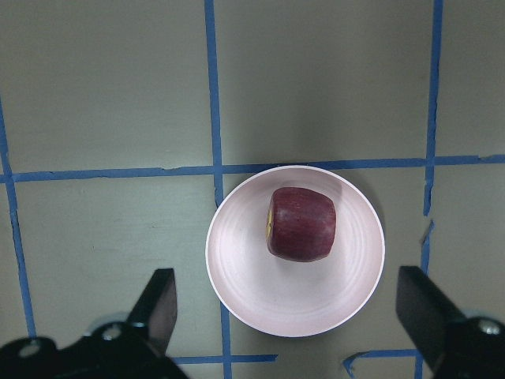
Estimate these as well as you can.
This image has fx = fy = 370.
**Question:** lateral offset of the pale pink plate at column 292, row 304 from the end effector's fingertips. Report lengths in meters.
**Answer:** right by 0.022 meters

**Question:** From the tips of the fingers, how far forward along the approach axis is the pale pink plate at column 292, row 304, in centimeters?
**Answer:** 25.3 centimeters

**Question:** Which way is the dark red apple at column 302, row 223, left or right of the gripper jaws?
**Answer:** right

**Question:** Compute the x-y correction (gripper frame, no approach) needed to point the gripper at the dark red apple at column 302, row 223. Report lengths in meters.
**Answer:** right by 0.025 meters, then down by 0.034 meters

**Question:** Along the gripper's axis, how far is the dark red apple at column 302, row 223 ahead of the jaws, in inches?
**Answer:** 7.3 inches

